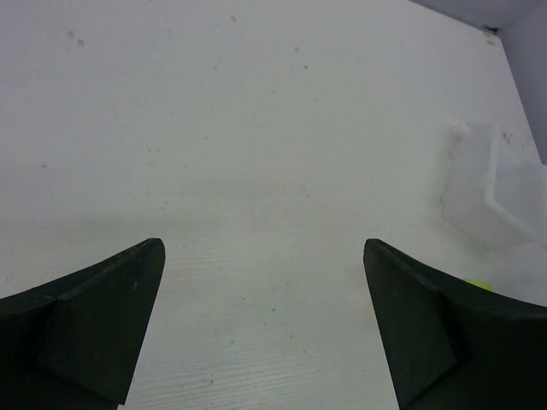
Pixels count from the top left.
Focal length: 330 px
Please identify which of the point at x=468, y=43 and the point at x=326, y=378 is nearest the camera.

The point at x=326, y=378

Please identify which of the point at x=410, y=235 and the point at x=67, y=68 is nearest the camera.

The point at x=67, y=68

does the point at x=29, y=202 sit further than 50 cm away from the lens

Nope

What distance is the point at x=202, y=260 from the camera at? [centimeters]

Roughly 31 cm

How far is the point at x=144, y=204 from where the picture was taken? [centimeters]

Roughly 30 cm

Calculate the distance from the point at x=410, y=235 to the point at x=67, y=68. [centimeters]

Roughly 43 cm

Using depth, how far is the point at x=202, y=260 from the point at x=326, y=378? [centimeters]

Roughly 17 cm

